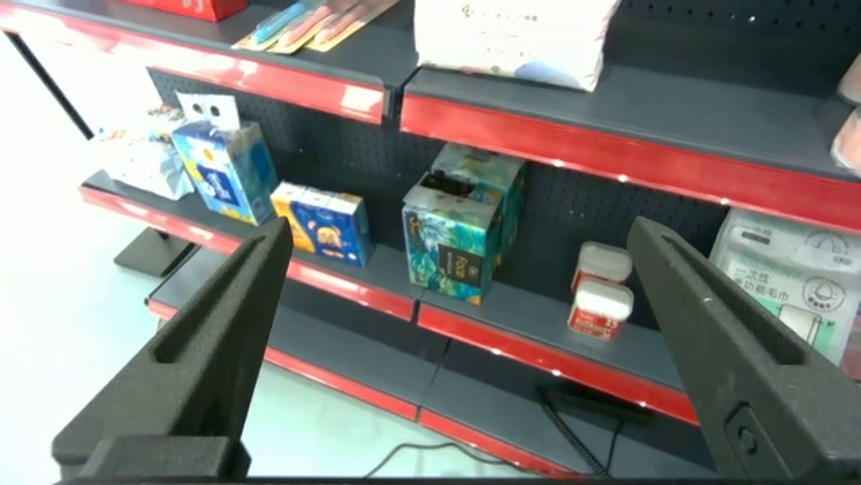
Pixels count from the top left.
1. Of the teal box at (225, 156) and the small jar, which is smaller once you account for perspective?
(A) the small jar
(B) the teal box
(A)
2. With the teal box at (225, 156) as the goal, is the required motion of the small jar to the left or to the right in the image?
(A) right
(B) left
(B)
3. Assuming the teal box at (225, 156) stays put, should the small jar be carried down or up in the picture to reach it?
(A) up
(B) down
(A)
